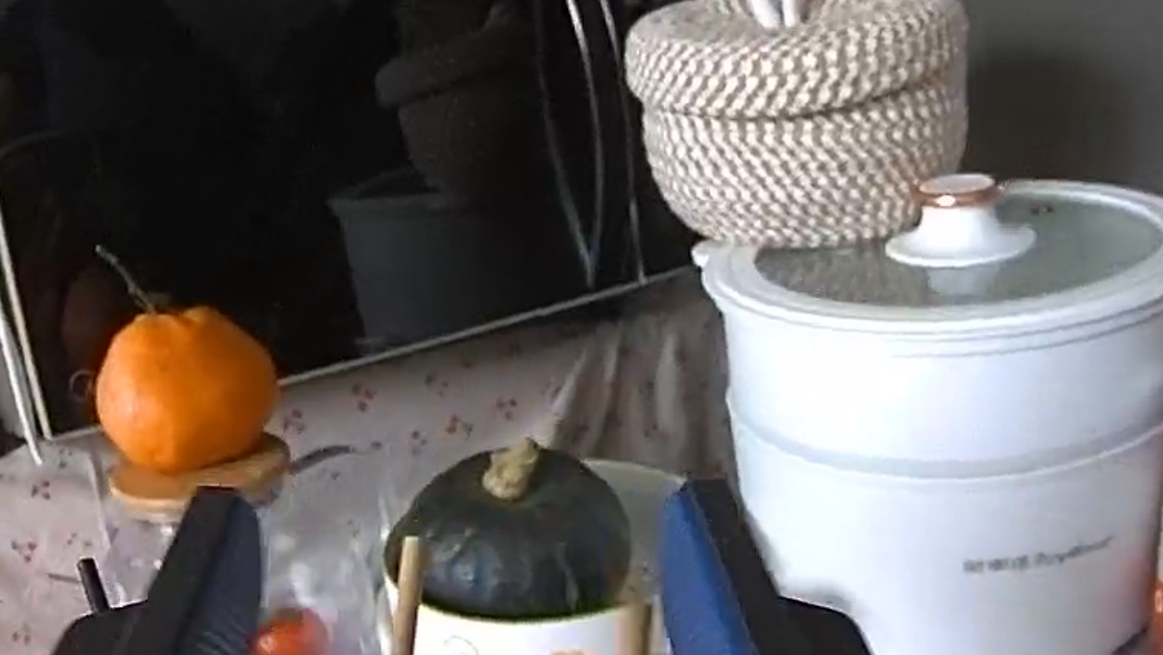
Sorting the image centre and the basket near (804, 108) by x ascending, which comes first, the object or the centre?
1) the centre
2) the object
1
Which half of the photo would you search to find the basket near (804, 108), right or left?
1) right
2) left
1
